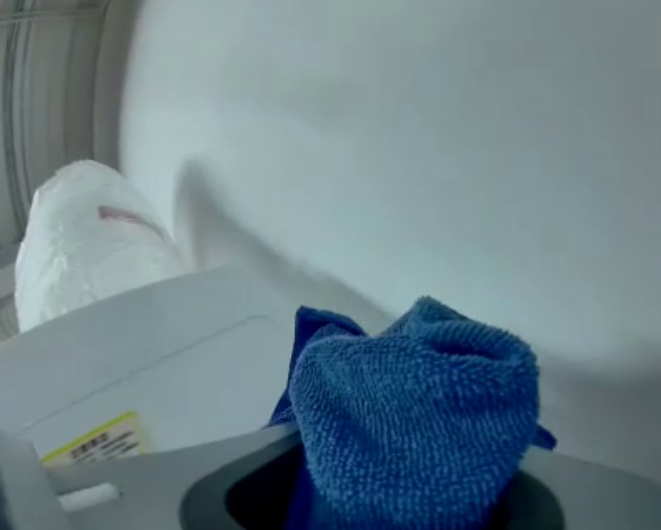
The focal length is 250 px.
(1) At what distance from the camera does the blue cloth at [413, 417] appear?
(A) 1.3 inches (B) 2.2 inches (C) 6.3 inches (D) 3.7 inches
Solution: B
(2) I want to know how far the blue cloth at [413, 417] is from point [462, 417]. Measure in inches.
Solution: 0.5 inches.
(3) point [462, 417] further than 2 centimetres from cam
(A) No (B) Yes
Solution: B
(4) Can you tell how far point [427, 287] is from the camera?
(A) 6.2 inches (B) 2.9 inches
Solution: A
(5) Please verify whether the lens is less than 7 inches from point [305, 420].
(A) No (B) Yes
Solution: B
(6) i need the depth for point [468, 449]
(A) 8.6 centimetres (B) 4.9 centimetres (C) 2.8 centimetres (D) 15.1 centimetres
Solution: B
